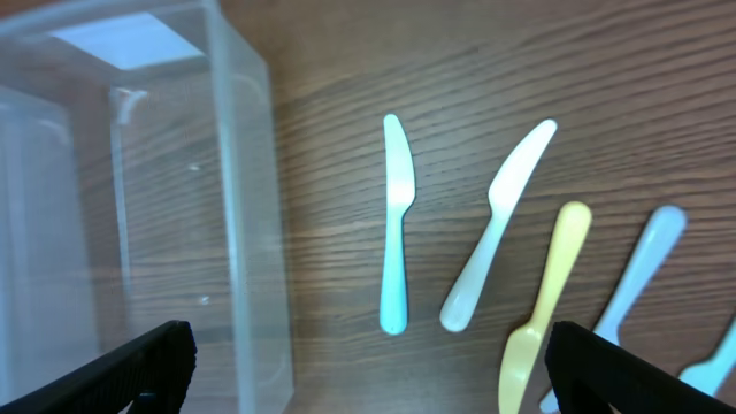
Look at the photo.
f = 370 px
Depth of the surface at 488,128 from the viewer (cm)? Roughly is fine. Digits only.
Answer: 29
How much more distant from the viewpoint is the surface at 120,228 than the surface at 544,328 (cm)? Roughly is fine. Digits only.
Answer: 8
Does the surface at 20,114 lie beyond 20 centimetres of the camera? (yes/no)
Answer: yes
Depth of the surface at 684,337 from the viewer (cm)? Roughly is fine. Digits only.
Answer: 26
